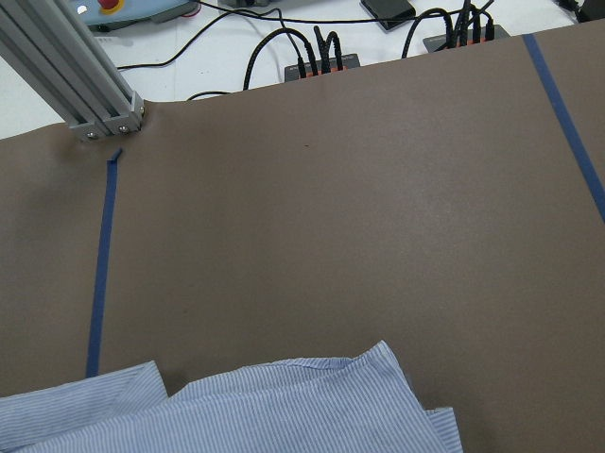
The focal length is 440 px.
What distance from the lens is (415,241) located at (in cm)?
33.6

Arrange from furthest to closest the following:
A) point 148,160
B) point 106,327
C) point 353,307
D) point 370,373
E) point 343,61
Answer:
point 343,61 → point 148,160 → point 106,327 → point 353,307 → point 370,373

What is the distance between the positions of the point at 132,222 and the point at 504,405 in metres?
0.320

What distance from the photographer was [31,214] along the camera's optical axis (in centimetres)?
40.6

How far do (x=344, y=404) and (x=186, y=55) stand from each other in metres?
0.528

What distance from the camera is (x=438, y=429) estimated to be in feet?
0.876

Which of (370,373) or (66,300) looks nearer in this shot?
(370,373)

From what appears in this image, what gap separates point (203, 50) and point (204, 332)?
0.443 metres

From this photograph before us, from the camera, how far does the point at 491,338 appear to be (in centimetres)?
29.7

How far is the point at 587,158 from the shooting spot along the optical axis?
344mm

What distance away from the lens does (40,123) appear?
2.001ft

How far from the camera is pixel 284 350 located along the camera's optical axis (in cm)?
31.7

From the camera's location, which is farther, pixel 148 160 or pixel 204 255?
pixel 148 160

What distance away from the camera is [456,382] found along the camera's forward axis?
28.8 cm

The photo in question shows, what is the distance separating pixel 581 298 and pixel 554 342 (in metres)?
0.038

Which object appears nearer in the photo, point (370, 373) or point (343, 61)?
point (370, 373)

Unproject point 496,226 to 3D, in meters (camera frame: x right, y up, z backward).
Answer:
(0.146, -0.001, -0.331)

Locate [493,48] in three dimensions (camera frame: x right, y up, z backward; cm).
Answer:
(17.7, 16.4, -40.6)

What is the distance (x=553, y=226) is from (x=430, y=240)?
9.0 centimetres

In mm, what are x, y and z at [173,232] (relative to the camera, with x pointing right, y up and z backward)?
(-111, -6, -374)

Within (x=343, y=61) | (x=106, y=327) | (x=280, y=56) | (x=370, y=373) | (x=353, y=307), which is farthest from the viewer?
(x=280, y=56)

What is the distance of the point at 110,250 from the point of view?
0.376 m

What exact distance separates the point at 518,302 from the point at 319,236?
151 mm
